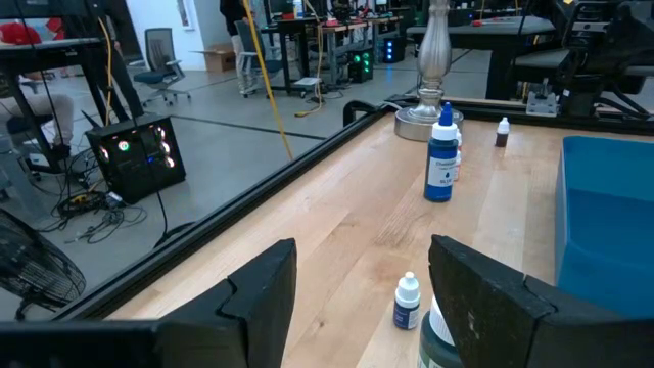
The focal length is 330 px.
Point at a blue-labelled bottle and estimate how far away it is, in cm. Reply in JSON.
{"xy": [444, 144], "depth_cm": 37.8}
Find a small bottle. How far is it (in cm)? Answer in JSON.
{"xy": [407, 292], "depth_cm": 23.4}
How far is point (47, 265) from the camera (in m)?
1.175
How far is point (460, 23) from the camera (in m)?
1.083
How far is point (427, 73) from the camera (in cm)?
57.5
